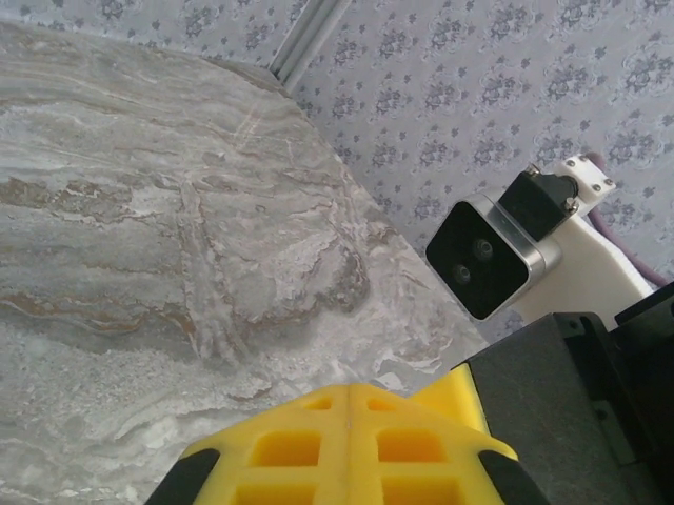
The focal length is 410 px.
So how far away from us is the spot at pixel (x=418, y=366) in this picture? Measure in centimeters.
It's roughly 47.1 cm from the lens.
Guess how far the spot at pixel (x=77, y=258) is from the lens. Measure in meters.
It's about 0.302 m away.
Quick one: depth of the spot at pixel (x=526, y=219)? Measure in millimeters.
It's about 155 mm away.
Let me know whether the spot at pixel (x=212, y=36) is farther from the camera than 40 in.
No.
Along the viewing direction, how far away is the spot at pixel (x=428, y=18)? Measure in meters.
The spot at pixel (x=428, y=18) sits about 0.612 m away.
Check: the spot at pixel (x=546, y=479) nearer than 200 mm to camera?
Yes.
